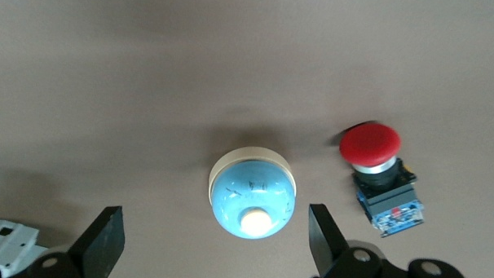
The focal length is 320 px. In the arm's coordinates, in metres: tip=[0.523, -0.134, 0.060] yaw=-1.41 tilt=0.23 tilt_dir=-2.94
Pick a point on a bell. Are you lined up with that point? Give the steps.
Bell: at (252, 197)
Going straight down, the gripper lands at: (219, 147)
Gap right in the picture ≈ 0.022 m
Gap up in the picture ≈ -0.020 m
Picture right, in the arm's axes = (cos(yaw), sin(yaw)) = (cos(-1.41), sin(-1.41)) = (0.160, -0.987)
Picture up, in the arm's axes = (-sin(yaw), cos(yaw)) = (0.987, 0.160)
Move = gap right × picture right + gap up × picture up = 0.022 × (0.160, -0.987) + (-0.020) × (0.987, 0.160) = (-0.016, -0.025) m
New position = tip + move = (0.523, -0.134) + (-0.016, -0.025) = (0.507, -0.159) m
Length of the move = √((-0.016)² + (-0.025)²) = 0.030 m
Lined up (within 0.02 m)? 0.030 ≥ 0.02, so no
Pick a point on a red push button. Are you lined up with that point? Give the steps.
Red push button: at (380, 180)
Going straight down, the gripper lands at: (219, 147)
Gap right in the picture ≈ 0.106 m
Gap up in the picture ≈ -0.013 m
Picture right, in the arm's axes = (cos(yaw), sin(yaw)) = (cos(-1.41), sin(-1.41)) = (0.160, -0.987)
Picture up, in the arm's axes = (-sin(yaw), cos(yaw)) = (0.987, 0.160)
Move = gap right × picture right + gap up × picture up = 0.106 × (0.160, -0.987) + (-0.013) × (0.987, 0.160) = (0.004, -0.107) m
New position = tip + move = (0.523, -0.134) + (0.004, -0.107) = (0.527, -0.241) m
Length of the move = √(0.004² + (-0.107)²) = 0.107 m
Lined up (within 0.02 m)? 0.107 ≥ 0.02, so no
